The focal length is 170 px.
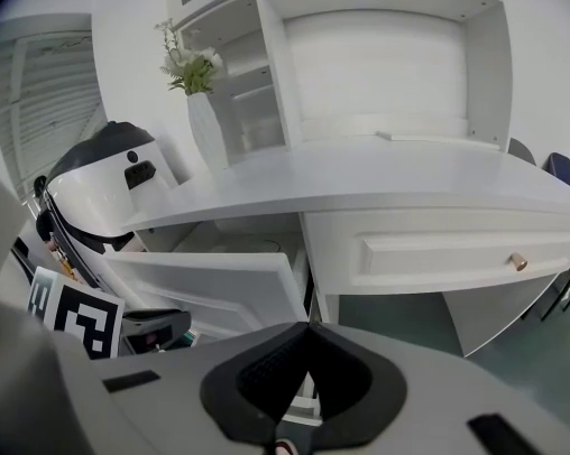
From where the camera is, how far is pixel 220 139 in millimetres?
425

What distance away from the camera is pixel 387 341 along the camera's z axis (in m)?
0.065

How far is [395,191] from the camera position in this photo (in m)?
0.132

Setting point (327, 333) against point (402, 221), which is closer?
point (327, 333)

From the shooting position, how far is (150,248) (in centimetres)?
34.5

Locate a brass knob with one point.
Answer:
(517, 262)

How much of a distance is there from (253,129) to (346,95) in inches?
15.65

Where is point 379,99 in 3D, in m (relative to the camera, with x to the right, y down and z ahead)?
(0.333, -0.491, 0.497)

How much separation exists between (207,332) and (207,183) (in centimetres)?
28.3

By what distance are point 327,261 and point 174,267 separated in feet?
0.549

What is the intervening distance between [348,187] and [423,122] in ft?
2.198

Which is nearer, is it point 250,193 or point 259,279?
point 259,279

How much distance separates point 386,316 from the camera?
68.2cm

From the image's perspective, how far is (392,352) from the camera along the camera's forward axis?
5.5cm

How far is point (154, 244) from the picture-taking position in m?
0.353

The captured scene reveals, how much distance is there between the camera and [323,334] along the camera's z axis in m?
0.081

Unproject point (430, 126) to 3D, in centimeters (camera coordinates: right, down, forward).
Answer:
(54.1, -41.2, 46.8)

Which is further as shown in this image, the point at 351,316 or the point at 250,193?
the point at 351,316
